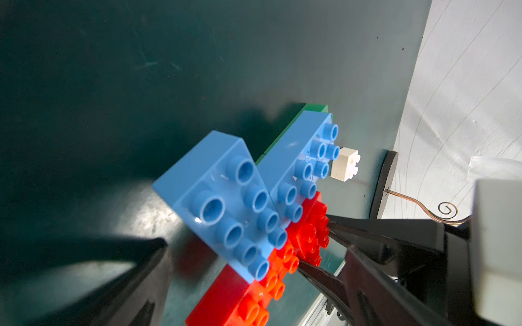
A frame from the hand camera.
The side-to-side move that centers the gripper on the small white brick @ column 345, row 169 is 4 inches right.
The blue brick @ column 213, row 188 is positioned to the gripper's left.
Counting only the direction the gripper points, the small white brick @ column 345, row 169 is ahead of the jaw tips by 5 inches.
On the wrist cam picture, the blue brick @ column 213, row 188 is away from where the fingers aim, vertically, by 2 inches up.
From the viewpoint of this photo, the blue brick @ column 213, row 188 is 3 inches away.
